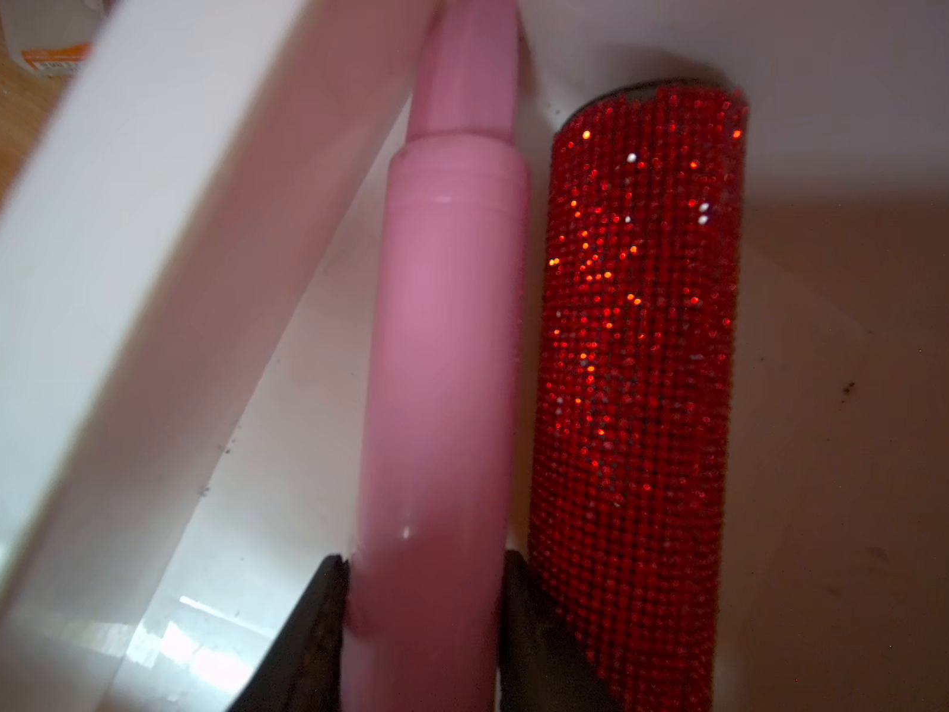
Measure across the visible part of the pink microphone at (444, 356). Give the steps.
Physical size: about 2.9 cm
Opposite edges: (371, 351), (518, 363)
Size in the image = sqrt((518 - 371)^2 + (363 - 351)^2) = 147 px
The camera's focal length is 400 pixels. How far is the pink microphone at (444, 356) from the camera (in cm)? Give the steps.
Depth = focal length * physical size / size in the image = 400 * 2.9 / 147 = 7.9 cm
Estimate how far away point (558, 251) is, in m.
0.083
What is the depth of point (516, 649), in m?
0.071
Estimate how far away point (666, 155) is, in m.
0.072
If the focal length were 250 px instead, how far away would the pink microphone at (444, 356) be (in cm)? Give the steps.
Depth = focal length * physical size / size in the image = 250 * 2.9 / 147 = 4.9 cm
